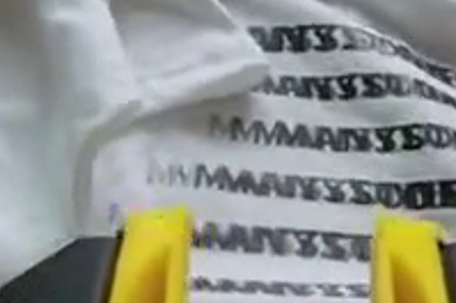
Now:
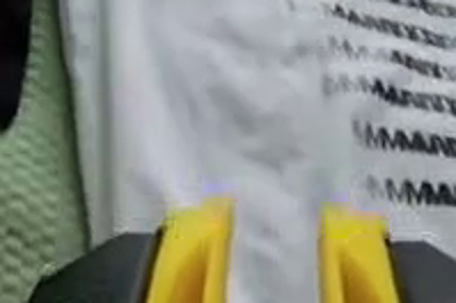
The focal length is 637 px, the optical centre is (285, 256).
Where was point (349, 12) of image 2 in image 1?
out of view
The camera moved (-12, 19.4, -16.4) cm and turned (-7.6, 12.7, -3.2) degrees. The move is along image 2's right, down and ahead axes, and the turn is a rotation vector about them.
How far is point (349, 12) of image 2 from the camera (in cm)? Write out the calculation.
Match in image 1: out of view, so can't triangulate
Estimated depth ≈ 31.3 cm
